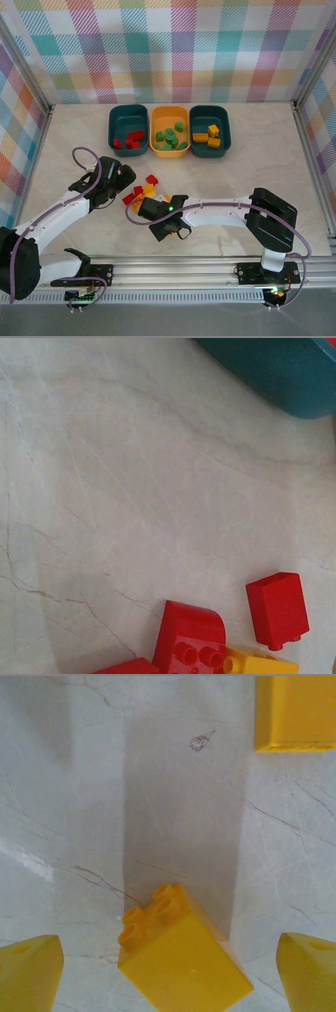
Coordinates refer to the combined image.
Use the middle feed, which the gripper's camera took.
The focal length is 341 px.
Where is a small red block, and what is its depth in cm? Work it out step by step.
Position in the image: (277, 609)
Edge pixels: (271, 575), (285, 643)
Size in pixels = √((285 - 271)² + (643 - 575)²) = 69 px
Actual size ≈ 4.2 cm
Distance from the camera = focal length · actual size / size in pixels = 341 · 4.2 / 69 = 20.8 cm
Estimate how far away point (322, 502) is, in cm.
24.6
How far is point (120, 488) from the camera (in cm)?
18.1
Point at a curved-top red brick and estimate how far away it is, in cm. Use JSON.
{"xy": [186, 648], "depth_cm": 16.7}
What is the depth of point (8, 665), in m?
0.154
